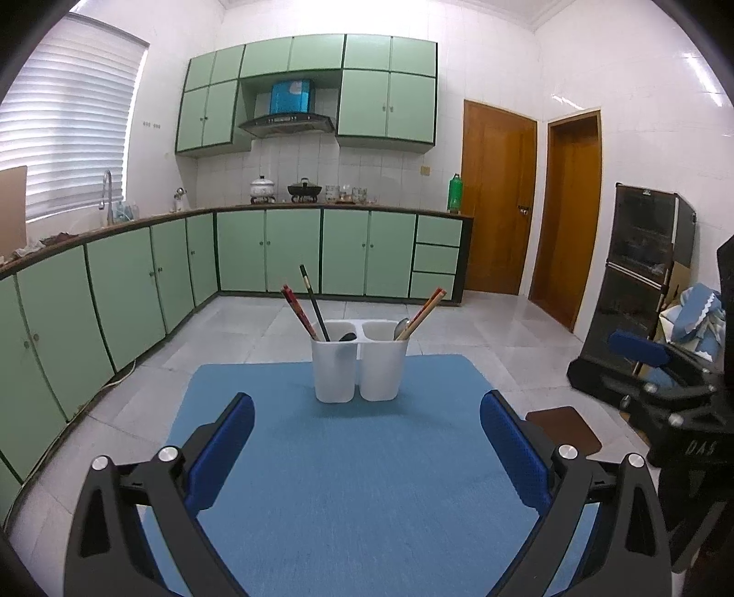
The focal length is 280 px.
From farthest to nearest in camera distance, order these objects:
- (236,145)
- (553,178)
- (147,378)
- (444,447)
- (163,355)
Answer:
(553,178), (236,145), (163,355), (147,378), (444,447)

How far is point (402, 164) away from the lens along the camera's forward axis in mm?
2390

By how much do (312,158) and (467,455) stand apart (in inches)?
105.60

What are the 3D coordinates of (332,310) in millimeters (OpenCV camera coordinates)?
(-272, -9, 2147)

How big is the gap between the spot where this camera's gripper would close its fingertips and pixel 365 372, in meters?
0.316

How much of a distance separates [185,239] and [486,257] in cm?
277.2

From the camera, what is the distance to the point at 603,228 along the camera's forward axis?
1.585 metres

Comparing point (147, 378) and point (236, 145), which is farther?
point (236, 145)

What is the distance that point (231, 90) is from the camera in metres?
1.665

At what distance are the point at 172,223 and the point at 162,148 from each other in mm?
1029

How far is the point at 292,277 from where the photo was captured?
2.254 metres

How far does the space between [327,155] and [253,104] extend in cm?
98.8

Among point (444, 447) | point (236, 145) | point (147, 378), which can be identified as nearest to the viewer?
point (444, 447)

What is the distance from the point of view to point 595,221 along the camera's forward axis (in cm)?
174.5

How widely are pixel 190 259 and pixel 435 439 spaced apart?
2.031 meters

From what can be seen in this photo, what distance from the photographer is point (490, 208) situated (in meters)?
2.544

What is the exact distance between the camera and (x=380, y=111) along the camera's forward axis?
1.815 meters

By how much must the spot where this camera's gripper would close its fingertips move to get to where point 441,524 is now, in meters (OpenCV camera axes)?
(0.085, 0.210, 0.117)

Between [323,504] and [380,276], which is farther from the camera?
[380,276]

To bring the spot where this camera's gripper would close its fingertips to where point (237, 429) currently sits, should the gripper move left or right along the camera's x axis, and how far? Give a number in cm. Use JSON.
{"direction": "left", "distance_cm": 5.0}

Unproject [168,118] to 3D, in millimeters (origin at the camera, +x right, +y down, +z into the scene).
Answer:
(-1782, -1725, 1567)

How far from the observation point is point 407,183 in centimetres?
246.3

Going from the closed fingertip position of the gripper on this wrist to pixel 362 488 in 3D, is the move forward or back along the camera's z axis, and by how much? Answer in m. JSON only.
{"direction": "forward", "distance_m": 0.168}

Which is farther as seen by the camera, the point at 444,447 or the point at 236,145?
the point at 236,145

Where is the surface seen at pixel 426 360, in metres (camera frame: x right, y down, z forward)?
(0.127, 0.104, 0.593)

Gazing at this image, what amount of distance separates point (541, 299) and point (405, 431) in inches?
117.58

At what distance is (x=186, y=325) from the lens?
1.709 metres
